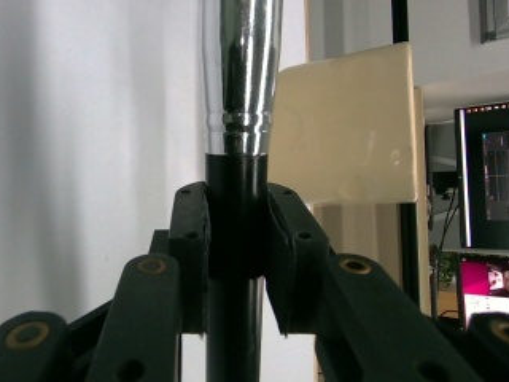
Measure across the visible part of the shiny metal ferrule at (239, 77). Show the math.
Physical size ≈ 1.5 cm
Edge pixels: (205, 77), (275, 77)
Size in pixels = 275 − 205 = 70 px
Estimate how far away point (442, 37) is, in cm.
116.8
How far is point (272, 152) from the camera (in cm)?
19.8
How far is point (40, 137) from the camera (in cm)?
12.0
